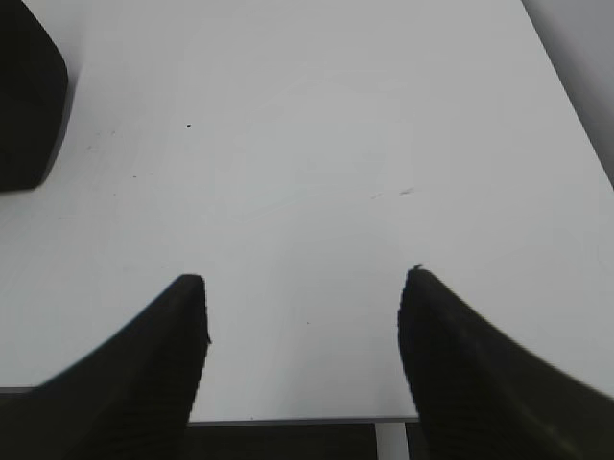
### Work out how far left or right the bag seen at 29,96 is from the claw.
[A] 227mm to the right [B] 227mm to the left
[B] 227mm to the left

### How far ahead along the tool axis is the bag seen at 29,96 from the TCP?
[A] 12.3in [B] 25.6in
[A] 12.3in

